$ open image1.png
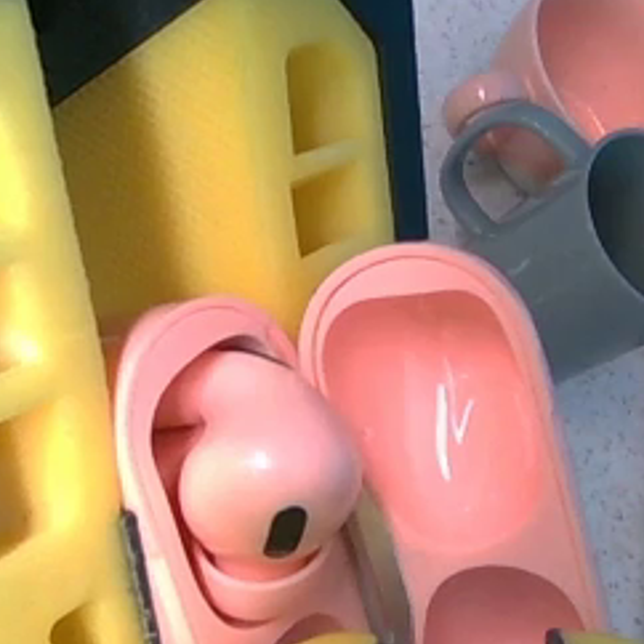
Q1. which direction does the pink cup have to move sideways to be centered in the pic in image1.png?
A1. left

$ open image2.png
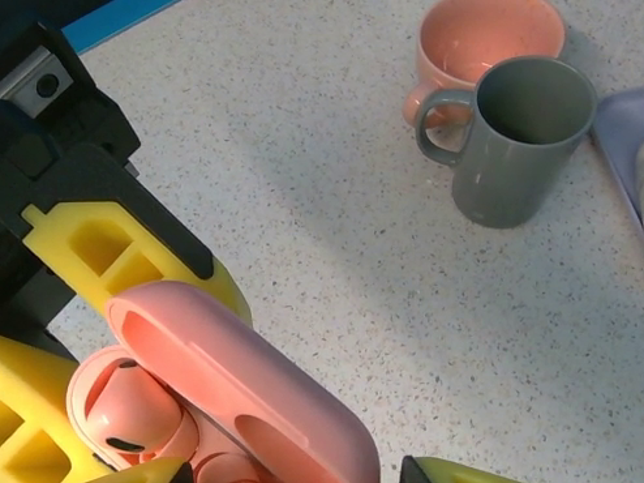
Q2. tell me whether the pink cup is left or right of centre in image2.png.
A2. right

